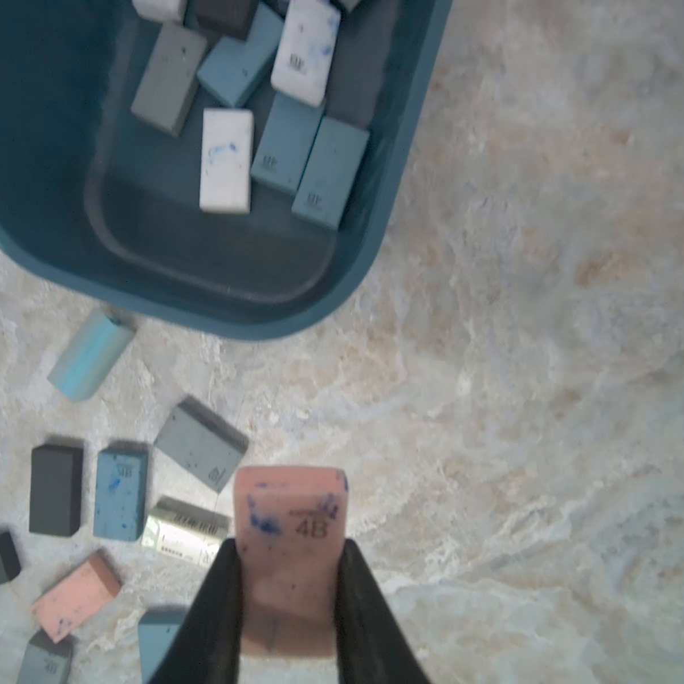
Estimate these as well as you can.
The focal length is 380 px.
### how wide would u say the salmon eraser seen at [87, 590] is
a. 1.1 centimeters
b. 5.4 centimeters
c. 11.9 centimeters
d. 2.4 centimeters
d. 2.4 centimeters

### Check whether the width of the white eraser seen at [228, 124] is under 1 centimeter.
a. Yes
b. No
b. No

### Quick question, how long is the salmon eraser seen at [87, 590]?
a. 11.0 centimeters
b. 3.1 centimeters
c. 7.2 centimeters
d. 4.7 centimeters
d. 4.7 centimeters

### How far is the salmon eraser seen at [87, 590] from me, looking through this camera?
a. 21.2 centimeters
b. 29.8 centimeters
a. 21.2 centimeters

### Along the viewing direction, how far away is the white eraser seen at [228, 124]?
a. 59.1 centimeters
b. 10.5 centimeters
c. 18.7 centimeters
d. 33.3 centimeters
c. 18.7 centimeters

